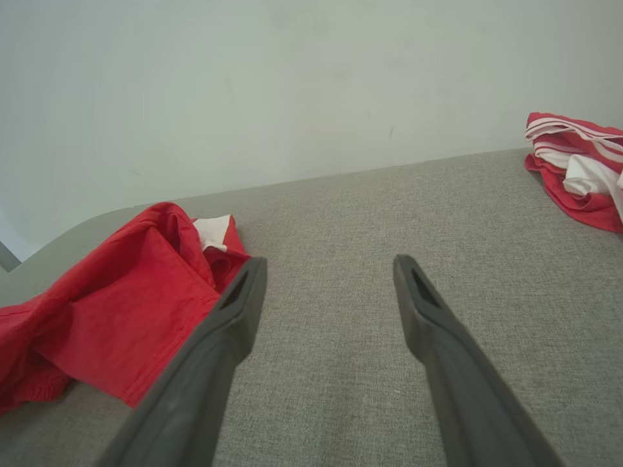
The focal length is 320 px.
The distance between the lens and the surface at (445,413) is 2.5 in.
The distance between the lens and the surface at (71,167) is 29.9 in.
The distance between the lens and the surface at (515,79) is 16.2 in.
The distance between the lens and the surface at (588,271) is 6.7 in.
